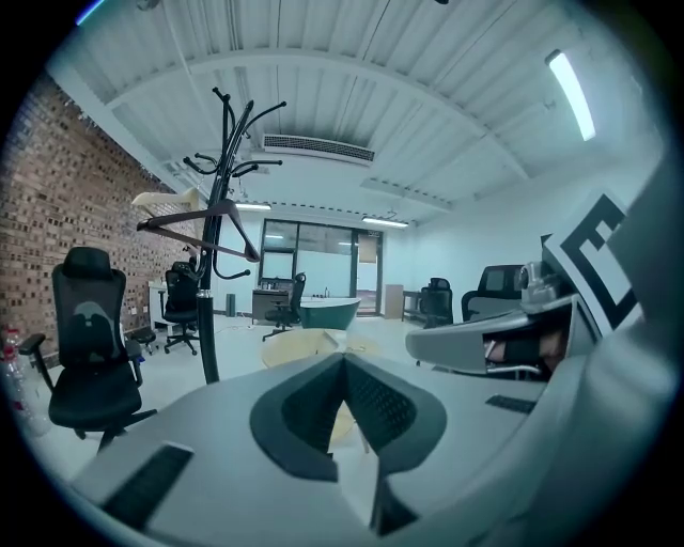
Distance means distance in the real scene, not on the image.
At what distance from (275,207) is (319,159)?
143.57 inches

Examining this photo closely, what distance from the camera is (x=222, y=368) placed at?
2027 mm

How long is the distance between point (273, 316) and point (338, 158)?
356.4cm

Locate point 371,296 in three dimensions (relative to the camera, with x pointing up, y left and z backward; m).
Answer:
(-1.168, -1.165, -6.886)

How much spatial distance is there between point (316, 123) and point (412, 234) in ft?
19.705

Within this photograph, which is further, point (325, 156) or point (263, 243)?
point (263, 243)

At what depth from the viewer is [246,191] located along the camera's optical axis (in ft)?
14.384

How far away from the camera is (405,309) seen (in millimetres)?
6494

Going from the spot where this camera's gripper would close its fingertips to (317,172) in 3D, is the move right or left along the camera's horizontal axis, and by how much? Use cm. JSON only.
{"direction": "left", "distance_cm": 56.1}

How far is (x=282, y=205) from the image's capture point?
18.410 ft

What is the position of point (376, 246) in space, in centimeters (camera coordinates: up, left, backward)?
(103.0, -144.2, -711.4)

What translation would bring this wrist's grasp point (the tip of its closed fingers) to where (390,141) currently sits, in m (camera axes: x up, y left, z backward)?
(2.450, -0.858, -2.421)

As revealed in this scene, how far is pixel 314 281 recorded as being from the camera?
20.633 feet

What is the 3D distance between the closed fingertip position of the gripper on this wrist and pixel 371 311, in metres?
7.028

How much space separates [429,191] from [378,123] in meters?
2.726

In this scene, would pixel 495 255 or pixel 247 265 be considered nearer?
pixel 495 255

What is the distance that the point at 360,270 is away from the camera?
6843mm

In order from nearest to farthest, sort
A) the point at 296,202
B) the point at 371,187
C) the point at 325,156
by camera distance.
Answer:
the point at 325,156, the point at 371,187, the point at 296,202

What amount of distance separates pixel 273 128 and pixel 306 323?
4334mm

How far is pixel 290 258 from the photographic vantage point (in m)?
6.085

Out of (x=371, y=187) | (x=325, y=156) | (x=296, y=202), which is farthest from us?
(x=296, y=202)

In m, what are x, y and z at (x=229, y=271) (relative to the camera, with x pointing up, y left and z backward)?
(-0.092, 4.136, -5.162)

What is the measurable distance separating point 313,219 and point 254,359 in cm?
528.3

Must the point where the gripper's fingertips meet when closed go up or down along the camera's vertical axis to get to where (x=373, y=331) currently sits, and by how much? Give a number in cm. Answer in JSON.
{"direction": "down", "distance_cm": 182.3}

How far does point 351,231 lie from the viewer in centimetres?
685.3

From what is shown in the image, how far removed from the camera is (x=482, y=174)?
9.445ft

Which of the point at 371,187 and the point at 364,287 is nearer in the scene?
the point at 371,187
